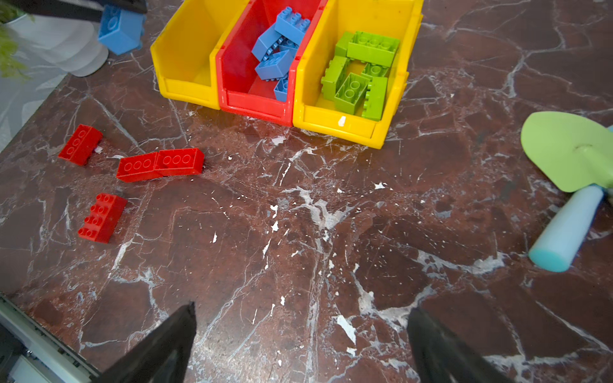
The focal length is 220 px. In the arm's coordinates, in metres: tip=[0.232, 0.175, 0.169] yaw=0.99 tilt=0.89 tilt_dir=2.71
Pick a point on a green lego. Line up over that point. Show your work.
Green lego: pixel (371, 48)
Going straight down, the gripper lands at: (323, 301)
Offset right in the picture ≈ 0.084 m
Offset up in the picture ≈ 0.291 m
Picture right, in the arm's axes = (cos(yaw), sin(yaw)) = (cos(0.99), sin(0.99)) = (0.549, 0.836)
Picture up, in the arm's axes = (-sin(yaw), cos(yaw)) = (-0.836, 0.549)
Move = offset right · picture right + offset up · picture up = 0.084 · (0.549, 0.836) + 0.291 · (-0.836, 0.549) = (-0.197, 0.230) m
Goal = tip + move = (0.232, 0.175) + (-0.197, 0.230) = (0.035, 0.405) m
Length of the move = √((-0.197)² + 0.230²) = 0.303 m
Lined up before the move (within 0.02 m)? 0.303 ≥ 0.02, so no
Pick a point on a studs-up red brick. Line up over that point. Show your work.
Studs-up red brick: pixel (135, 169)
Going straight down, the gripper lands at: (323, 301)
Offset right in the picture ≈ -0.271 m
Offset up in the picture ≈ 0.170 m
Picture right, in the arm's axes = (cos(yaw), sin(yaw)) = (cos(0.99), sin(0.99)) = (0.549, 0.836)
Picture up, in the arm's axes = (-sin(yaw), cos(yaw)) = (-0.836, 0.549)
Move = offset right · picture right + offset up · picture up = -0.271 · (0.549, 0.836) + 0.170 · (-0.836, 0.549) = (-0.291, -0.133) m
Goal = tip + move = (0.232, 0.175) + (-0.291, -0.133) = (-0.059, 0.042) m
Length of the move = √((-0.291)² + (-0.133)²) = 0.320 m
Lined up before the move (within 0.02 m)? 0.320 ≥ 0.02, so no
